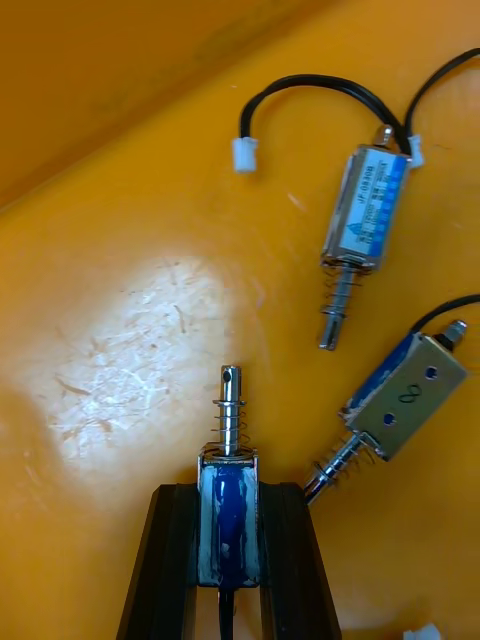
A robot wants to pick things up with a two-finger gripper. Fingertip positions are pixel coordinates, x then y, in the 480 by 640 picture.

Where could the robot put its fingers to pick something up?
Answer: [[283, 237], [415, 273]]

